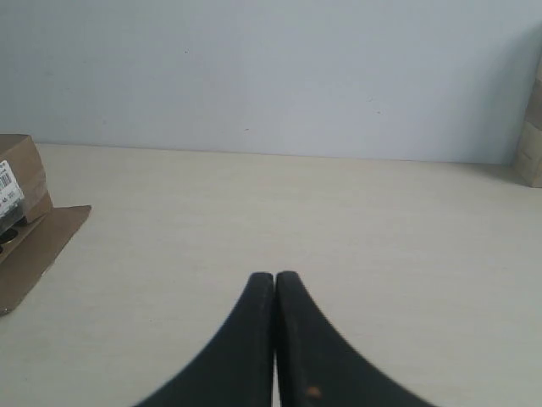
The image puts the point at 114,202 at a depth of 558 millimetres.
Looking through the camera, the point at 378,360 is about 339 millimetres away.
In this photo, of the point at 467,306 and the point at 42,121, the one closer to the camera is the point at 467,306.
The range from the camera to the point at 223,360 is 74 millimetres.
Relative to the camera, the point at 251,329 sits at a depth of 85 millimetres.
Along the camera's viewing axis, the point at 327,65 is 628 millimetres out.
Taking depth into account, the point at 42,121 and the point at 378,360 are 662 millimetres apart.
